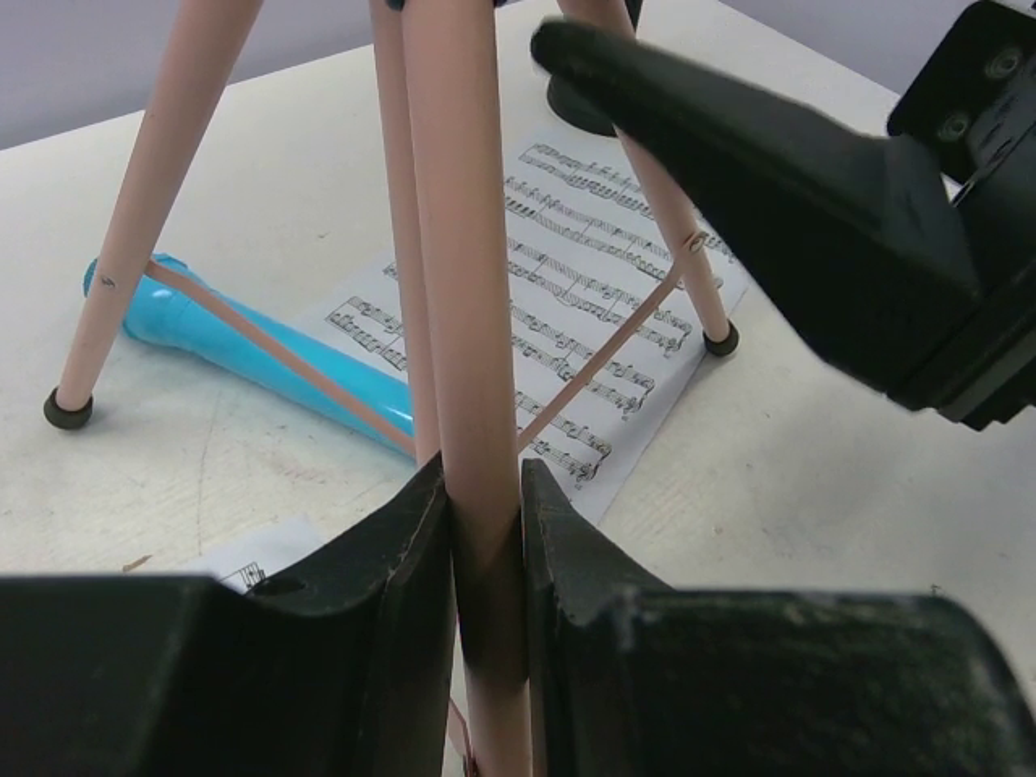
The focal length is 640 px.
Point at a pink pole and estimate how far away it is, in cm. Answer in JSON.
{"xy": [447, 33], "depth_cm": 8.5}
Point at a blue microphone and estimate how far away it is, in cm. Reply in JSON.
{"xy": [164, 316], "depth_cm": 32.7}
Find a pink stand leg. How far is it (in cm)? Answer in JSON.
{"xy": [700, 274], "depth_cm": 28.4}
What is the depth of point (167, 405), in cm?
33.5
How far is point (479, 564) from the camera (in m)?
0.111
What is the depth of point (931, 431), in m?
0.357
